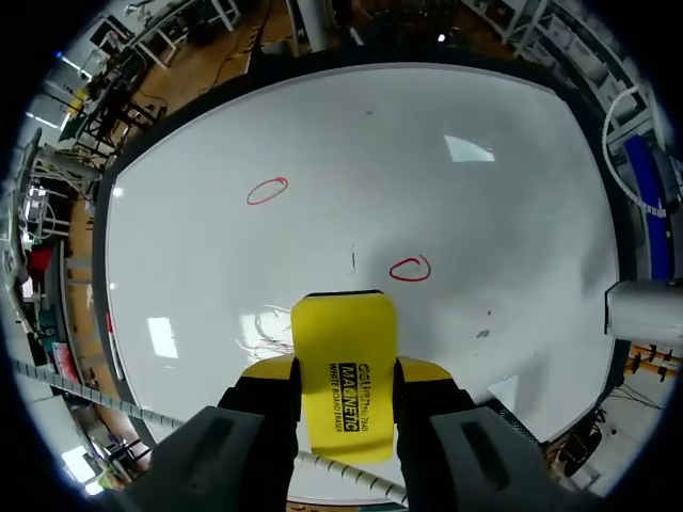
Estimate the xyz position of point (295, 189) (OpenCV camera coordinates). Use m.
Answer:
(-0.049, -0.068, 0.202)

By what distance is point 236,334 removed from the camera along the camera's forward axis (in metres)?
0.201

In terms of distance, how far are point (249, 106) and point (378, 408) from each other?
32.4cm

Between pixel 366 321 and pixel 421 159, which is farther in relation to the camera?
pixel 421 159

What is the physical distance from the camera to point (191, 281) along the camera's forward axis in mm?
209

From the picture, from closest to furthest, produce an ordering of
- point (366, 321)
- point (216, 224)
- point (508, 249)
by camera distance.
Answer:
point (366, 321), point (508, 249), point (216, 224)

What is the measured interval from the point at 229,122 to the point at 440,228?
27.5 centimetres

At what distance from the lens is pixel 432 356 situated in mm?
183

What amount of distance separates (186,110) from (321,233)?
0.325 metres

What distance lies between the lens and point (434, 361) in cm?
18.3

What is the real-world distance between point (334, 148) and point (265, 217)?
0.095 m

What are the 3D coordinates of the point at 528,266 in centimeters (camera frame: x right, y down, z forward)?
(18.8, 0.5, 17.8)

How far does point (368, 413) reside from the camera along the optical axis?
0.086m

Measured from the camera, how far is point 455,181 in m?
0.189

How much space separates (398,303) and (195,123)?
1.166 feet

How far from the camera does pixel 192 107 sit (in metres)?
0.229

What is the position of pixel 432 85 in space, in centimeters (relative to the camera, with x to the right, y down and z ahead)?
(10.3, -21.1, 19.5)

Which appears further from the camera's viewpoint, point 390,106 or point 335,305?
point 390,106

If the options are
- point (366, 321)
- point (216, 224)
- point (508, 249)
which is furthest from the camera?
point (216, 224)

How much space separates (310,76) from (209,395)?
0.414m

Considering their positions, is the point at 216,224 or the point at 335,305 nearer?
the point at 335,305

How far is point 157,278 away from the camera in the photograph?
0.216 meters

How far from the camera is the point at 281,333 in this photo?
19.7 cm
